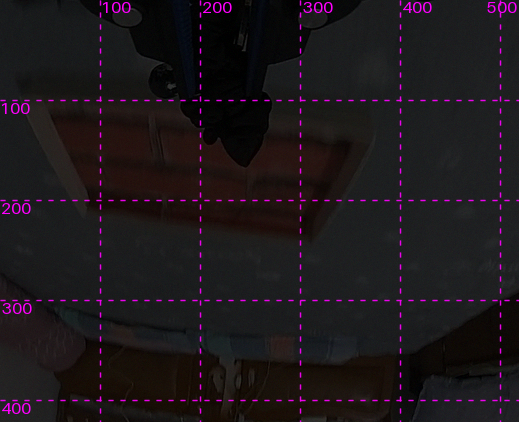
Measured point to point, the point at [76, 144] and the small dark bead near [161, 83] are 33 cm apart.
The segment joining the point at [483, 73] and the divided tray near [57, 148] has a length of 45 cm.
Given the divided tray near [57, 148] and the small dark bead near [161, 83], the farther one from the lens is the divided tray.
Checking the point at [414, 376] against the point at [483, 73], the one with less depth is the point at [483, 73].
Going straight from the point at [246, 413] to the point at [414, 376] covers 87 cm.
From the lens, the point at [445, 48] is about 26 cm away.
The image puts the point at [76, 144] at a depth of 40 cm.
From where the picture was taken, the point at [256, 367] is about 171 cm away.
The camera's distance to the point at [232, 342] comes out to 141 cm.
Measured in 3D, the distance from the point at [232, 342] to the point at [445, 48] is 135 cm.
